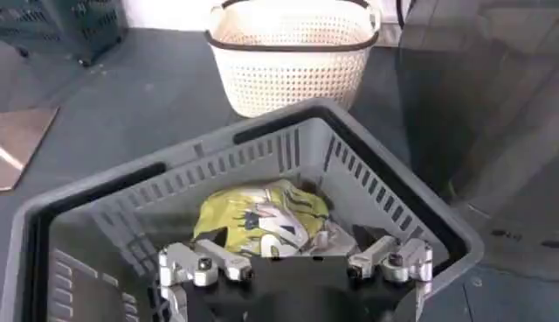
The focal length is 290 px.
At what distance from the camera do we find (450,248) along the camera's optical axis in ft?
1.057

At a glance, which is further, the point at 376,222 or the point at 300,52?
the point at 300,52

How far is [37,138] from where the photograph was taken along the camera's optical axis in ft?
2.674

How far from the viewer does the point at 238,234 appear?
0.417m

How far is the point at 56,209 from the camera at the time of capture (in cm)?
38.9

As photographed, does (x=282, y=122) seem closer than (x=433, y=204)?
No

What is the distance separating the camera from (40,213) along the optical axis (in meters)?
0.373

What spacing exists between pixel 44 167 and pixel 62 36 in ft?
1.819

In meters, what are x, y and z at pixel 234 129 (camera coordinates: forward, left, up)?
(0.447, 0.067, 0.050)

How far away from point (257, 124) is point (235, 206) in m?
0.133

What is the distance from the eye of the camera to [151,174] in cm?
42.6

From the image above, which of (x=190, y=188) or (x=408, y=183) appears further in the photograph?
(x=190, y=188)

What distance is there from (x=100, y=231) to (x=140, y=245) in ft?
0.225

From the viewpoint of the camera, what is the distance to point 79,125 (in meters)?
0.857

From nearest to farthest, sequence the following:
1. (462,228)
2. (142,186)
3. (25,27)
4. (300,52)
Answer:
(462,228)
(142,186)
(300,52)
(25,27)

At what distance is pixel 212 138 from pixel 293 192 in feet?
0.535

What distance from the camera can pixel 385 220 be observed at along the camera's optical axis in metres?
0.409

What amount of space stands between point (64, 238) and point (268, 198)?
0.285m

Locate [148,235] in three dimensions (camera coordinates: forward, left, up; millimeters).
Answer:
(477, 216, -124)

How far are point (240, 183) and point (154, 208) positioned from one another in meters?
0.144

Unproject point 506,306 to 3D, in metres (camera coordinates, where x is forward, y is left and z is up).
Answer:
(0.481, -0.384, -0.243)

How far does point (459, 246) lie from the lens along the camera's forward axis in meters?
0.313

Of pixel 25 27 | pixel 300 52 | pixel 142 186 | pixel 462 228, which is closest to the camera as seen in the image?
pixel 462 228
